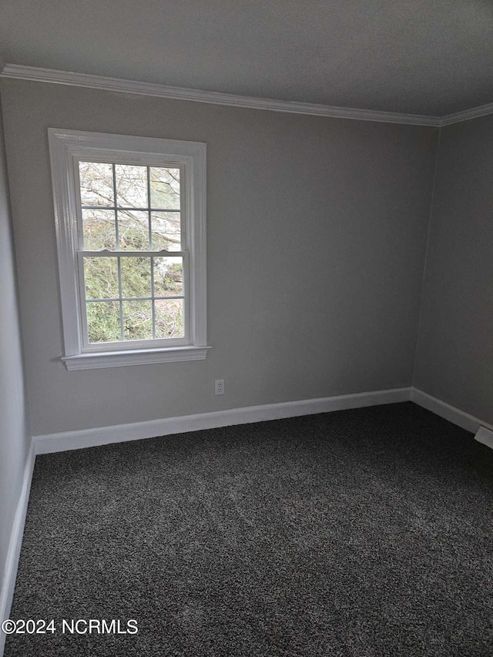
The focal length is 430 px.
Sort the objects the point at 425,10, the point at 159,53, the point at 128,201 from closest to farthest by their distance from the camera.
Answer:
1. the point at 425,10
2. the point at 159,53
3. the point at 128,201

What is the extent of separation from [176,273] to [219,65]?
1.33m

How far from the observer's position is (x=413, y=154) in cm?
349

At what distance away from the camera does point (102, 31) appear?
76.4 inches

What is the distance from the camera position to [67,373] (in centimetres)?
290

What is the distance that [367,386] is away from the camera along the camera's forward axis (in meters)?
3.84

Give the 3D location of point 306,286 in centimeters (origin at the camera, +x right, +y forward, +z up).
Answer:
(47, 342, 33)

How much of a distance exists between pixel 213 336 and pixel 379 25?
2.10 meters

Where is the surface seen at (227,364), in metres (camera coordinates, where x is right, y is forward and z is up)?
(-0.15, 3.33, -0.28)

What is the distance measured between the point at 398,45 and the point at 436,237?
191 centimetres

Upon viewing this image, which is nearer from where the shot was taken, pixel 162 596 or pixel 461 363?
pixel 162 596

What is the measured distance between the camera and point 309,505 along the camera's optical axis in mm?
2449

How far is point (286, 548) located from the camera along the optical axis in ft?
6.91

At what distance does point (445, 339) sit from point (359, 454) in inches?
51.2

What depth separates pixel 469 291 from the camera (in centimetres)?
334

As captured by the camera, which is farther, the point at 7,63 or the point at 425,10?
the point at 7,63

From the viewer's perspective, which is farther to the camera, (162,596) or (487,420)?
(487,420)

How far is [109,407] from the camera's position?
3.07 metres

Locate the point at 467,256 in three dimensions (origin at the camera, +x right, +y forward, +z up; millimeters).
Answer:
(1704, 3336, 551)

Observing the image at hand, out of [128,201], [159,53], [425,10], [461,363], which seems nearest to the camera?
[425,10]

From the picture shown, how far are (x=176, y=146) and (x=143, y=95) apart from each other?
0.35 meters

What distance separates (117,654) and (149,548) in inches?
21.0

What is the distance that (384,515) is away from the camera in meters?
2.38
